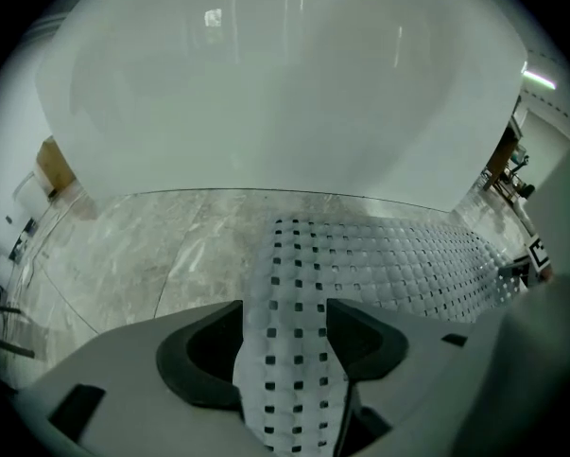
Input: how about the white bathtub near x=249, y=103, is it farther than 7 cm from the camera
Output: Yes
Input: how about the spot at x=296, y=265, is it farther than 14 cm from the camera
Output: Yes
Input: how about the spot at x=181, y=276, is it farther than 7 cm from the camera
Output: Yes
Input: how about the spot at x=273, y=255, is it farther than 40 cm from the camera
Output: No
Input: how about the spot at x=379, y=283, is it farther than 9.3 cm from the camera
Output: Yes
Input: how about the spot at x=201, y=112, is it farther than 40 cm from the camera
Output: No
